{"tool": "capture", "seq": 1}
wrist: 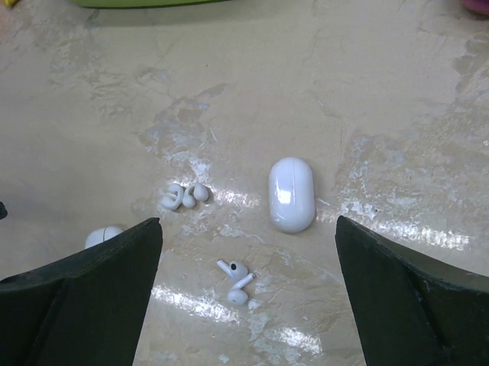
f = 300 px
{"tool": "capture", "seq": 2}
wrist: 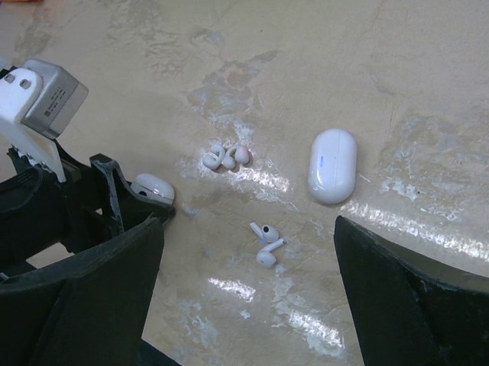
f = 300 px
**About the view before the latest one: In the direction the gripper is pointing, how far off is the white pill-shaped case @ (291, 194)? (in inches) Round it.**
3 inches from the fingertips.

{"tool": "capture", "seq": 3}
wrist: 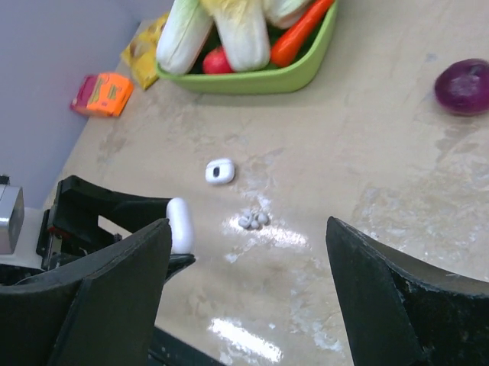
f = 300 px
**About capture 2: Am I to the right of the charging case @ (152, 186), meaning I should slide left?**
yes

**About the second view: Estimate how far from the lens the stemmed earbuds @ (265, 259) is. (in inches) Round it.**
About 11 inches.

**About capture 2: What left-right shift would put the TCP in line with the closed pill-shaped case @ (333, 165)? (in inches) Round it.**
Around 3 inches right.

